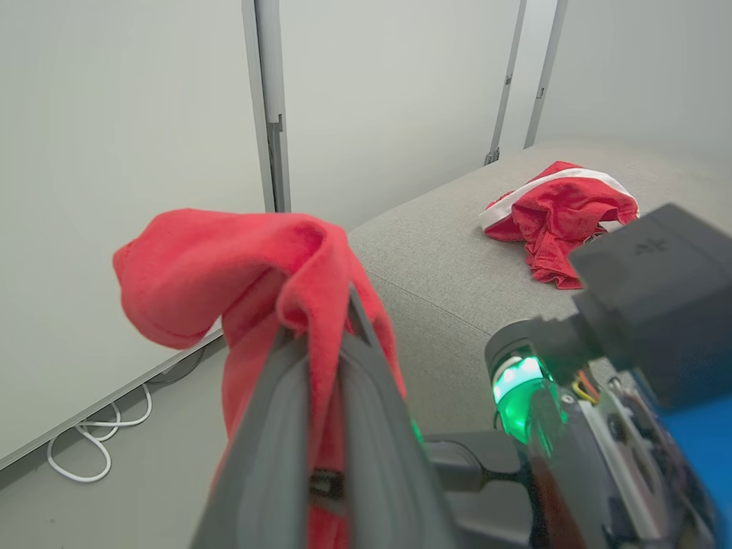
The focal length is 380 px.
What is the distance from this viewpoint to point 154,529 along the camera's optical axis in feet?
1.817

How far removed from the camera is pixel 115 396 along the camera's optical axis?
26.48 inches

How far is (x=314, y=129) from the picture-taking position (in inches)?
31.80

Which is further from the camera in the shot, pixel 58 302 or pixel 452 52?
pixel 452 52

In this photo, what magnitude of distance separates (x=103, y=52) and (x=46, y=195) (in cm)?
21.5

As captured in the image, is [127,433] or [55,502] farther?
[127,433]

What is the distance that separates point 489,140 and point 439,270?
119.6 centimetres

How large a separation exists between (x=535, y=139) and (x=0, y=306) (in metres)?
1.652

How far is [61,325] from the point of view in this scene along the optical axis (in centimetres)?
54.8

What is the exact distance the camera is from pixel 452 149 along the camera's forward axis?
4.339 feet

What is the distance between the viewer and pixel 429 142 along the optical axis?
119.5 centimetres

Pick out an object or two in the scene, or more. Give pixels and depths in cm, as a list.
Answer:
- large light-grey fabric-upholstered seat (441,268): 53.8 cm

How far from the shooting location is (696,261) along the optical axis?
0.270 feet

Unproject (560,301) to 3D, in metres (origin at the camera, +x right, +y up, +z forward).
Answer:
(0.234, -0.032, 0.467)

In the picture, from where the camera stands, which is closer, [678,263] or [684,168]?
[678,263]

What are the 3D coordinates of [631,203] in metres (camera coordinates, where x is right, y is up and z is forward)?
(0.319, 0.086, 0.463)

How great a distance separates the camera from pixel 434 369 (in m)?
0.501

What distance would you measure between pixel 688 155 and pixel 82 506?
1576 millimetres
